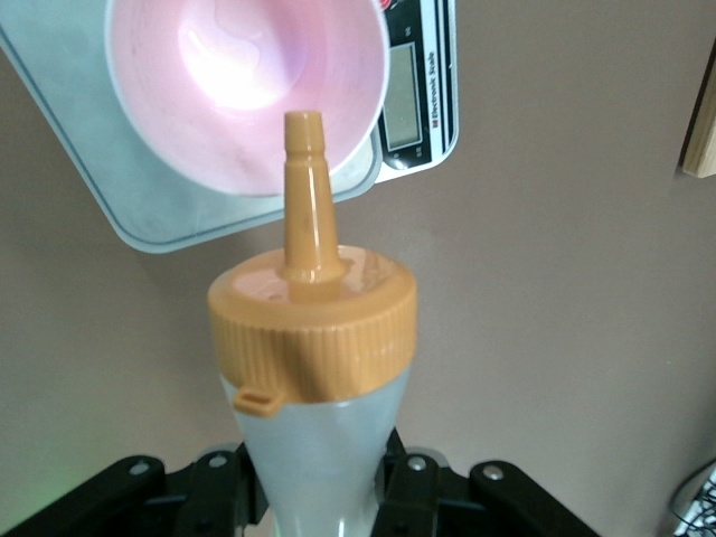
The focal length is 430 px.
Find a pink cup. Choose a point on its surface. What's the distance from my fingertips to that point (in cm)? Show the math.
Where the fingertips would meet: at (332, 427), depth ≈ 16.4 cm
Pink cup: at (207, 73), depth ≈ 18.6 cm
Forward = object depth - fingertip depth = 18.6 - 16.4 = 2.2 cm
Right of the fingertips ≈ -5.5 cm
Down from the fingertips ≈ -14.5 cm
Total distance = √(forward² + right² + down²) = √(2.2² + (-5.5)² + (-14.5)²) = 15.7 cm
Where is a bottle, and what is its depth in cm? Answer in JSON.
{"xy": [314, 316], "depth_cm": 9.1}
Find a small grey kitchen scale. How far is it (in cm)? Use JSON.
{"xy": [158, 209], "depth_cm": 22.1}
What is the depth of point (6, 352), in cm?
28.3
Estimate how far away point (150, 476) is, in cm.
10.8
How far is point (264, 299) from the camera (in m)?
0.096
